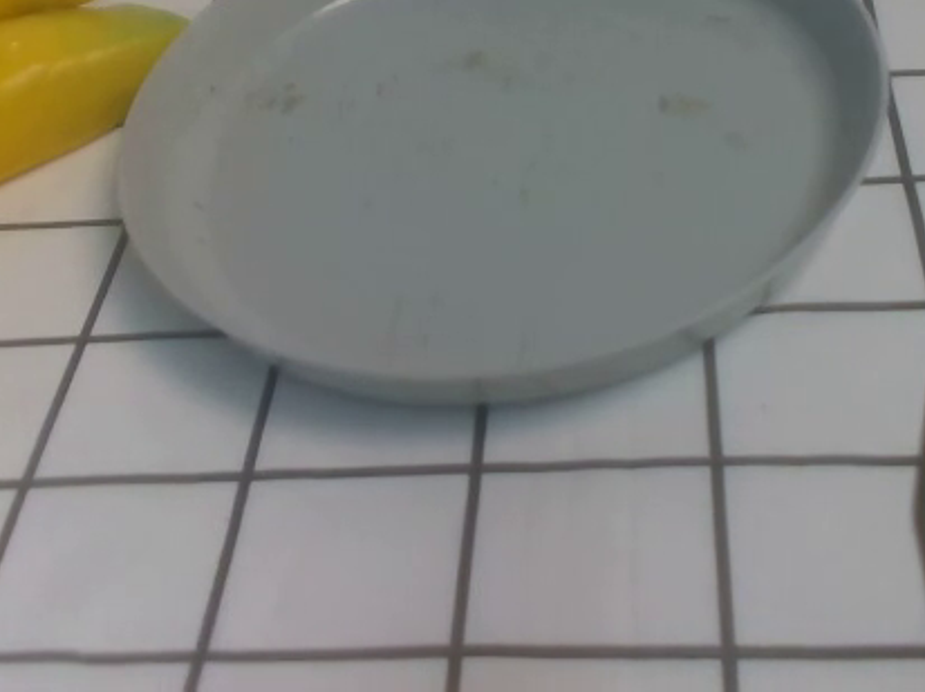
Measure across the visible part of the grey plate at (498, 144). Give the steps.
Actual span ≈ 18.3 cm
Edges: (121, 203), (885, 86)
Span in the image = √((885 − 121)² + (203 − 86)²) = 773 px
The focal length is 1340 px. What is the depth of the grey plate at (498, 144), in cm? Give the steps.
Depth = focal length × actual span ÷ span in the image = 1340 × 18.3 ÷ 773 = 31.7 cm
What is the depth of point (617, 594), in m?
0.248
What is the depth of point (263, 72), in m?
0.371
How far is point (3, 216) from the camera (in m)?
0.346
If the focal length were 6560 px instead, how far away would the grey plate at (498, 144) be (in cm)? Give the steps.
Depth = focal length × actual span ÷ span in the image = 6560 × 18.3 ÷ 773 = 155.3 cm
